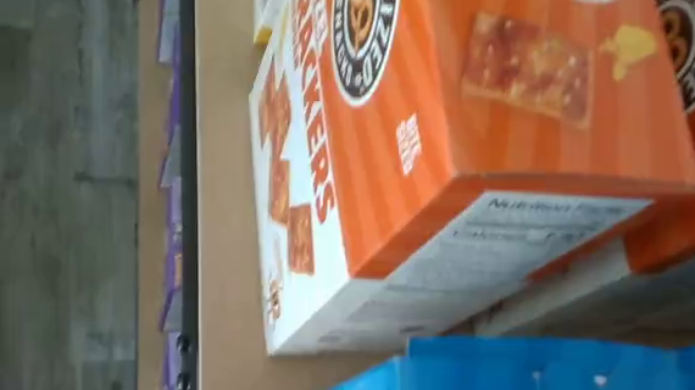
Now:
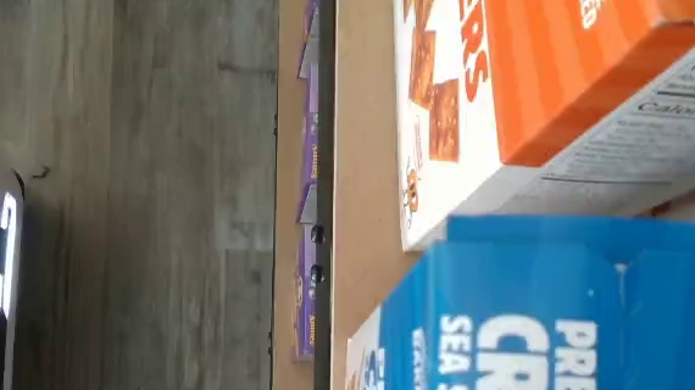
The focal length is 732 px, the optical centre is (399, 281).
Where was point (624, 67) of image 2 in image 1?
[436, 205]
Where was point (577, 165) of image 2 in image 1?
[414, 277]
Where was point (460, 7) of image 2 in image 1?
[308, 145]
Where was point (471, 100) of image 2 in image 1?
[322, 222]
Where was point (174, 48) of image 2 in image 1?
[28, 160]
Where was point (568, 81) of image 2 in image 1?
[396, 213]
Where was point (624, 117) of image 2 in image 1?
[444, 240]
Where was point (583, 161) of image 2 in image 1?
[418, 274]
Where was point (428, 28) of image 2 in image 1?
[283, 158]
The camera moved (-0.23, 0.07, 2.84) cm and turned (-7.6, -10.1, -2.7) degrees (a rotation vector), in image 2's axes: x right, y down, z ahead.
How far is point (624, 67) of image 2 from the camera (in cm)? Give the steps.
Same point in image 1: (436, 205)
Lens distortion: small
Without the rotation = (436, 205) rotated by (7.6, 10.1, 2.7) degrees = (577, 106)
Parallax in x = 577 - 624 = -47 px
Pixels from centre = 577 - 399 = 178 px
Depth = (focal length * move right - pixels from centre * move ahead) / parallax = (732 * (-0.23) - 178 * 2.84) / (-47) = (-168.36 - 505.52) / (-47) = -673.88 / (-47) = 14.3 cm
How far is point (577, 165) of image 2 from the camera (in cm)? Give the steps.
Same point in image 1: (414, 277)
Lens distortion: small
Without the rotation = (414, 277) rotated by (7.6, 10.1, 2.7) degrees = (548, 182)
Parallax in x = 548 - 577 = -29 px
Pixels from centre = 548 - 399 = 149 px
Depth = (focal length * move right - pixels from centre * move ahead) / parallax = (732 * (-0.23) - 149 * 2.84) / (-29) = (-168.36 - 423.16) / (-29) = -591.52 / (-29) = 20.4 cm
